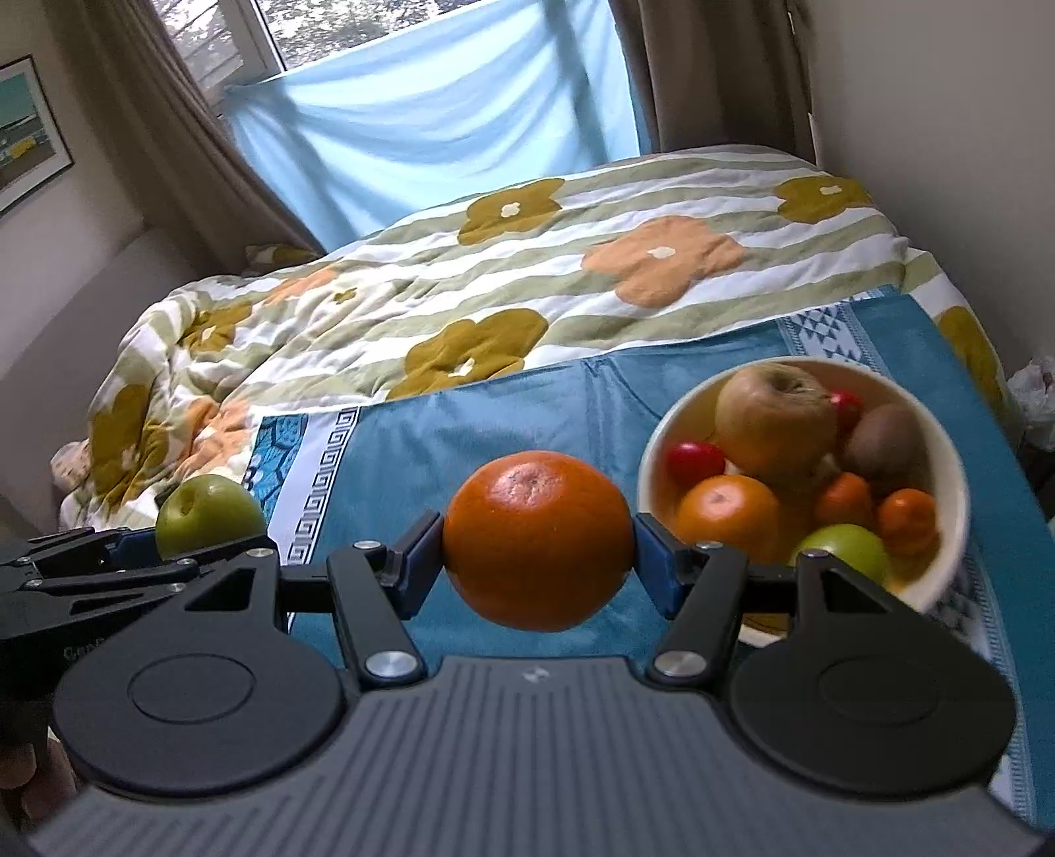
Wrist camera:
**If image x increased to the left instead, would the x of the green fruit at (210, 510) minus the x of the orange at (536, 531) be negative or positive?**
positive

**If this photo were cropped to just its left half, would most of the white bowl at (690, 420) survive the crop?**
no

**Measuring sideways from the green fruit at (210, 510), which edge of the frame, left or right, could a ruler reach in the shortest distance?**
left

